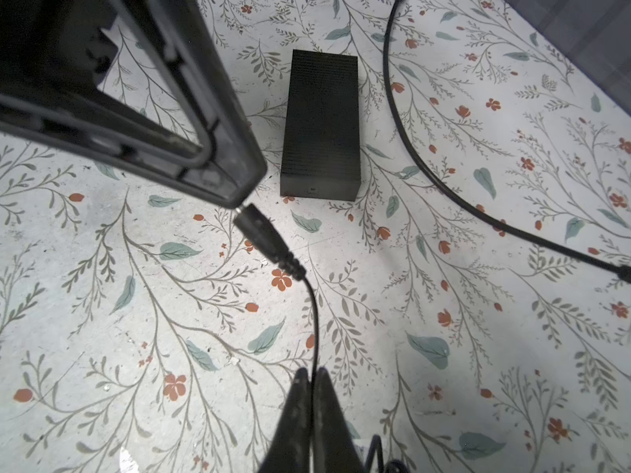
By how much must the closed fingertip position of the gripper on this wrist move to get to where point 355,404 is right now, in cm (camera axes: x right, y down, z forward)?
(3.0, 5.9, 8.9)

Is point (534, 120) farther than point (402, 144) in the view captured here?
Yes

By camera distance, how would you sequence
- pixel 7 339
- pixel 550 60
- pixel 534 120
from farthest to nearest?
pixel 550 60 > pixel 534 120 > pixel 7 339

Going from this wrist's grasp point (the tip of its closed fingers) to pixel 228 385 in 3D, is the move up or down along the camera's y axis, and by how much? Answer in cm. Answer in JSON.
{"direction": "down", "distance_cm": 4.5}

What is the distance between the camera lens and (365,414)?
0.598 feet

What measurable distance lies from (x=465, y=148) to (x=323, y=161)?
0.158 meters

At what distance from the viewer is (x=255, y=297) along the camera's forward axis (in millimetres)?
202

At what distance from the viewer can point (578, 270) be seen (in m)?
0.234

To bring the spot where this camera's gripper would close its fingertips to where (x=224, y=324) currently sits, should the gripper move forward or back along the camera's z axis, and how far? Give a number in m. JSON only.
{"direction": "forward", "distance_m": 0.098}

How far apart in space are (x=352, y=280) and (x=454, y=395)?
103mm

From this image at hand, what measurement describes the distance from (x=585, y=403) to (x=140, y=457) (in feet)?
0.998

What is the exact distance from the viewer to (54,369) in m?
0.175

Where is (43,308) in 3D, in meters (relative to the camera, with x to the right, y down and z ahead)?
(-0.192, 0.048, 0.186)

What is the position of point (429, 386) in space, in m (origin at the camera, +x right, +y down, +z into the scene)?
(0.081, 0.099, 0.192)

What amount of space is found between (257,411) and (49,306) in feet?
0.533

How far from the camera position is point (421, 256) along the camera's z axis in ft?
0.739

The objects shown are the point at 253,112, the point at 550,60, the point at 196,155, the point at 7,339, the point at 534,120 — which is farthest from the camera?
the point at 550,60

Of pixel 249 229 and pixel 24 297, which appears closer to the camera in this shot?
pixel 249 229

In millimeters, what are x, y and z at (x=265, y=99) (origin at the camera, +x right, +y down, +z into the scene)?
(-51, -132, 270)

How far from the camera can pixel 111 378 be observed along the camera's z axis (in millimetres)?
176

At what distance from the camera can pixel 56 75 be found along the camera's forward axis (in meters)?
0.071

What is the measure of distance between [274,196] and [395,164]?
0.119 meters

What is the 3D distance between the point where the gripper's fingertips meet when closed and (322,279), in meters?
0.117

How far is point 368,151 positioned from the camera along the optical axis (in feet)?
0.846

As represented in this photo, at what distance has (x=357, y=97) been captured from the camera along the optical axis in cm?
24.6

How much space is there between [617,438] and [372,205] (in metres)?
0.230

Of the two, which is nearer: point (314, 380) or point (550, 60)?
point (314, 380)
